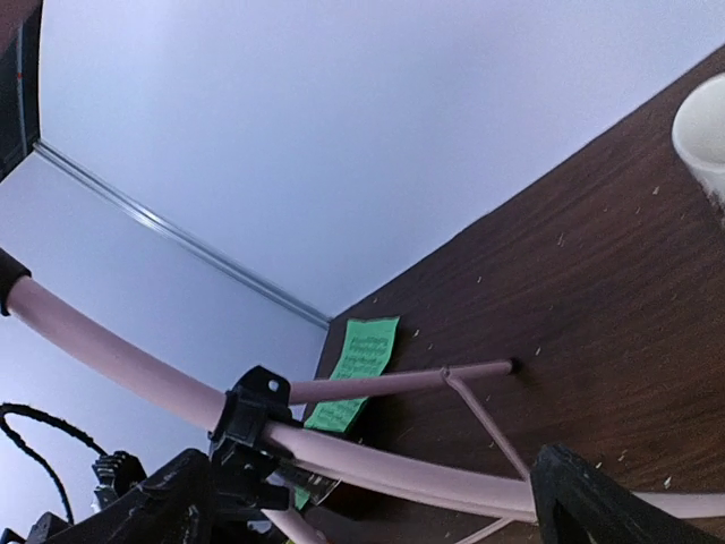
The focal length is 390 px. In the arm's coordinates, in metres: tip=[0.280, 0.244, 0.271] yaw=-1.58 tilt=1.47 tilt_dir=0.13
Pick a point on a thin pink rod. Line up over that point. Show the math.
Thin pink rod: at (137, 371)
Going straight down, the gripper lands at: (668, 520)
Gap right in the image ≈ -0.067 m
Gap up in the image ≈ 0.044 m
Image right, in the arm's axes = (cos(yaw), sin(yaw)) = (cos(-1.58), sin(-1.58)) = (-0.009, -1.000)
Image up, in the arm's axes = (-sin(yaw), cos(yaw)) = (1.000, -0.009)
Move = gap right × image right + gap up × image up = -0.067 × (-0.009, -1.000) + 0.044 × (1.000, -0.009) = (0.045, 0.067) m
New position = tip + move = (0.280, 0.244) + (0.045, 0.067) = (0.325, 0.311) m
Distance to move = √(0.045² + 0.067²) = 0.081 m
Lined up before the move (within 0.02 m)? 0.081 ≥ 0.02, so no
